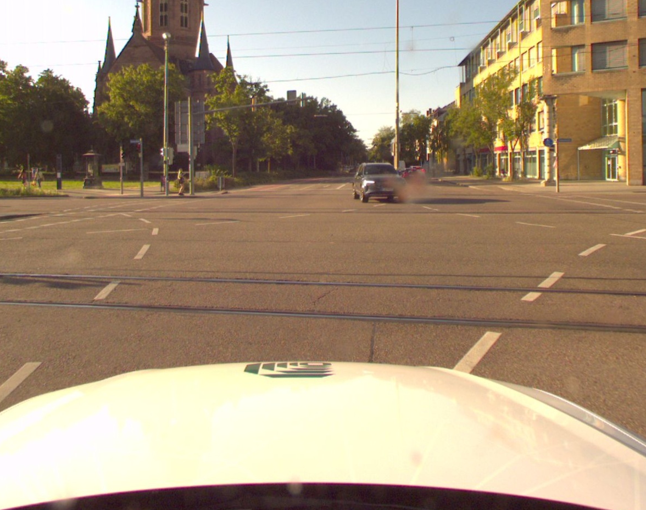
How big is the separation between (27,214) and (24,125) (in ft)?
197

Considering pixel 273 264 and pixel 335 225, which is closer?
pixel 273 264

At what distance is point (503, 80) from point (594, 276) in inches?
1908

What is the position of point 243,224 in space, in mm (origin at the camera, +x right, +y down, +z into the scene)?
(-2130, -788, 13723)

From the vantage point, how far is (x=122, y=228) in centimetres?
1294

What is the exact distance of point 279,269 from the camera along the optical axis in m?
7.97

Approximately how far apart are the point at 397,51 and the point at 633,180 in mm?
20490

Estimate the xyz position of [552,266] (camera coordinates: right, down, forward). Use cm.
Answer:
(326, 11, 813)

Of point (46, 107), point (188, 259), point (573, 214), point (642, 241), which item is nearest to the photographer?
point (188, 259)

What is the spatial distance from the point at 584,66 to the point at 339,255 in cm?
3826

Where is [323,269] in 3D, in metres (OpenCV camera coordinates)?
(-0.03, 0.18, 7.97)

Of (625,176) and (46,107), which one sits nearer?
(625,176)

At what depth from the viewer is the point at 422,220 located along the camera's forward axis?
1489 centimetres

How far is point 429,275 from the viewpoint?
767 cm

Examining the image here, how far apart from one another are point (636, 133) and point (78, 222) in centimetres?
3820

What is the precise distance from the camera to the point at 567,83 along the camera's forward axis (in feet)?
130

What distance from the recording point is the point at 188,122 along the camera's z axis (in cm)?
3390

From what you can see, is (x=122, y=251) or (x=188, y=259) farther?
(x=122, y=251)

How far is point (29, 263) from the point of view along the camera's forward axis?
837 centimetres

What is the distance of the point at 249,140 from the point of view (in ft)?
206

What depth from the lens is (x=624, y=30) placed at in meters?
37.6

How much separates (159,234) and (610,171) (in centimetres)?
4830

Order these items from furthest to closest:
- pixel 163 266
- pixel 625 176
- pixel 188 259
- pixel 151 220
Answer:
1. pixel 625 176
2. pixel 151 220
3. pixel 188 259
4. pixel 163 266
